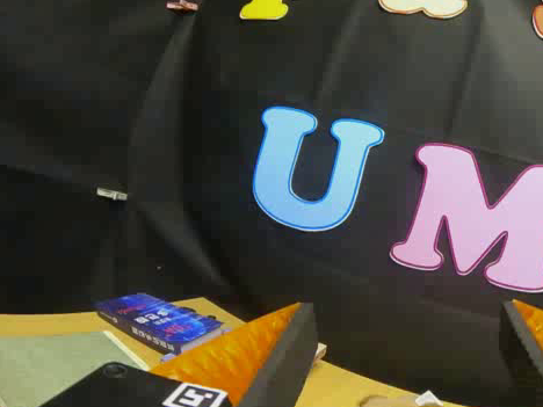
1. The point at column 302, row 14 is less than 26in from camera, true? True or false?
False.
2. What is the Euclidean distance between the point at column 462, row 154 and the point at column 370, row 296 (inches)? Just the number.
16.2
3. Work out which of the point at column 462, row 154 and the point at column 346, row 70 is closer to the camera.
point at column 462, row 154
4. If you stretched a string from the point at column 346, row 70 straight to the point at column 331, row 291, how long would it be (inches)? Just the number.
23.9
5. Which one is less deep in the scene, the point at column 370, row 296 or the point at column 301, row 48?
point at column 370, row 296
